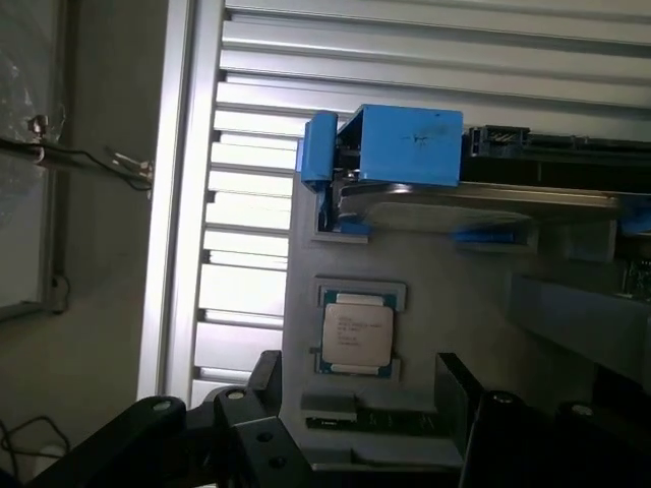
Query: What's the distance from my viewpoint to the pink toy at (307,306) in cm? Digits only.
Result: No pink toy in view
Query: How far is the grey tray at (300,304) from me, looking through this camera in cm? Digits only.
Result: 25.9
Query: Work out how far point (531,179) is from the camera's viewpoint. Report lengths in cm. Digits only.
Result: 10.8
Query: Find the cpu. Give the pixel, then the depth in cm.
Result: (357,331), 24.6 cm
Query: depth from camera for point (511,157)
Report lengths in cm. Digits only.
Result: 10.8
